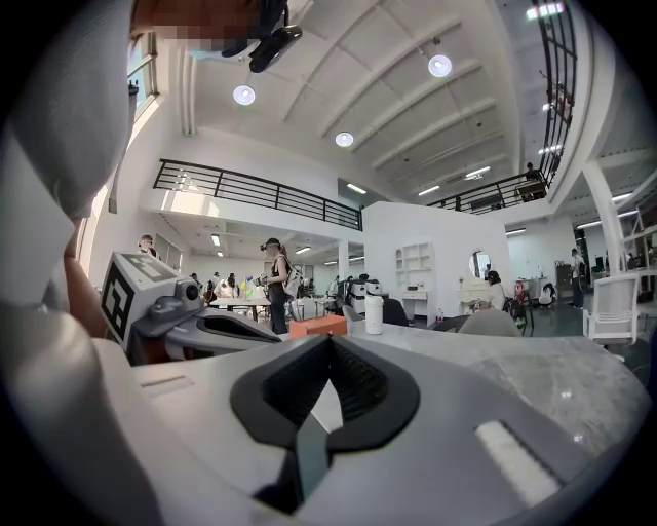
range to the point at (435, 152) (cm) ... 499
range to the point at (414, 271) (cm) ... 365
range to the point at (333, 276) (cm) ... 890
range to the point at (252, 174) (cm) ... 352
range to the point at (246, 139) (cm) ... 347
range to the point at (435, 220) (cm) ... 333
3D distance between the point at (333, 276) and the point at (252, 174) (cm) ... 668
